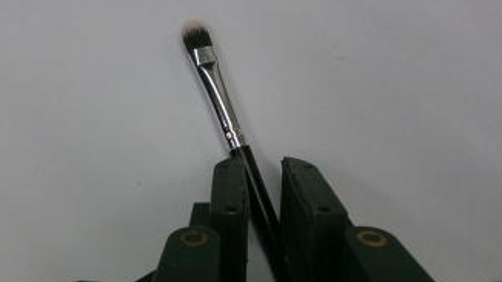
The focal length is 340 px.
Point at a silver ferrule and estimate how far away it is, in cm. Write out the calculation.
Location: (202, 54)
Edges: (200, 48), (239, 146)
Apparent span = sqrt((239 - 200)**2 + (146 - 48)**2) = 105 px
Physical span ~ 4.0 cm
Distance = focal length * physical span / apparent span = 340 * 4.0 / 105 = 13.0 cm
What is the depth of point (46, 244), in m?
0.110
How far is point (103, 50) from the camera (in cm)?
12.8
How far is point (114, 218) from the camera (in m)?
0.112
